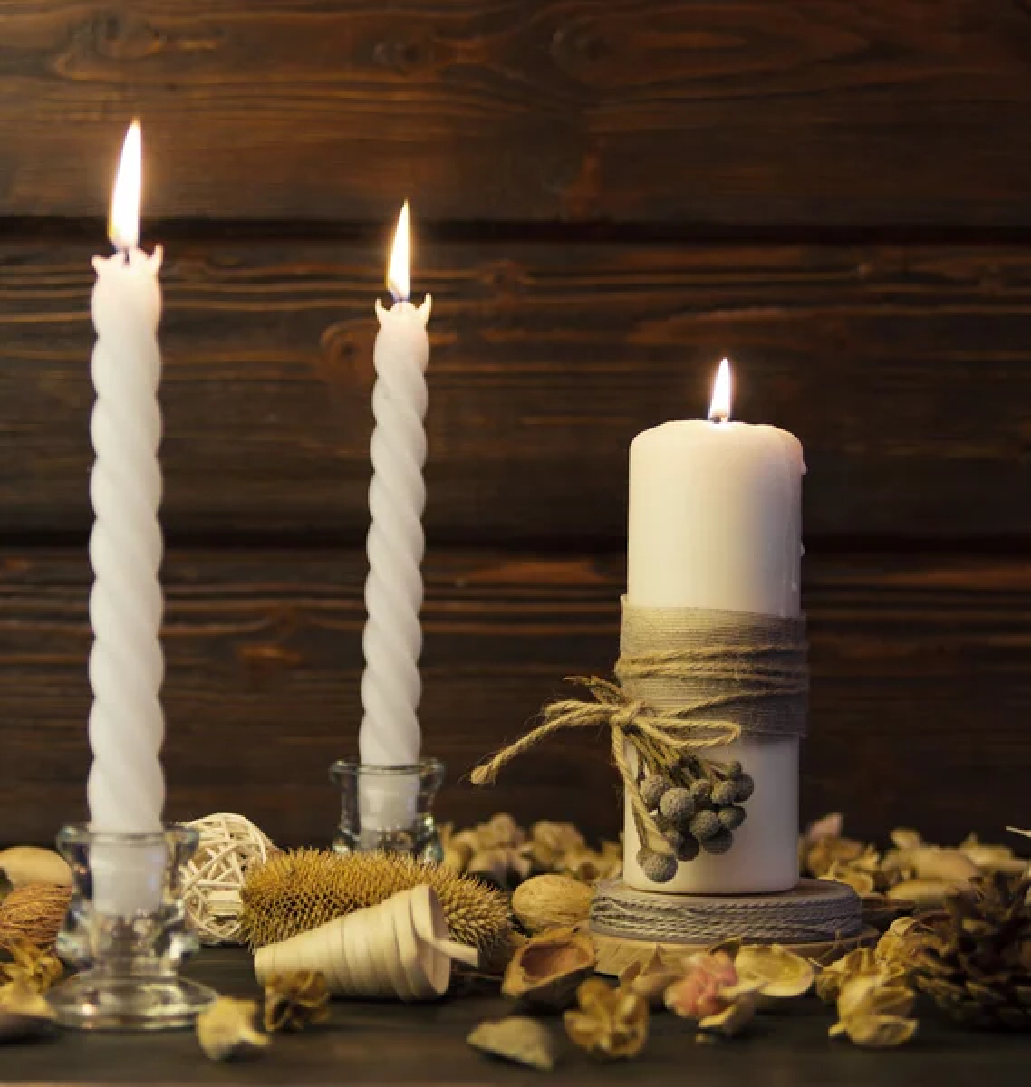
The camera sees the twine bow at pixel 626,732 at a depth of 89.9 centimeters.
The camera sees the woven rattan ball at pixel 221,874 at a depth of 96.1 centimeters.
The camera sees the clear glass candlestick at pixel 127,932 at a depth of 78.5 centimeters.
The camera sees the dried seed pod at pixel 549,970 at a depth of 83.6 centimeters.
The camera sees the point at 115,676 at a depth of 79.3 centimeters.
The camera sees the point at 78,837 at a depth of 78.5 centimeters.
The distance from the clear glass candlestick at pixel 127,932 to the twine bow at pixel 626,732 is 20.7 centimeters.
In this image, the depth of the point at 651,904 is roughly 87.9 centimeters.
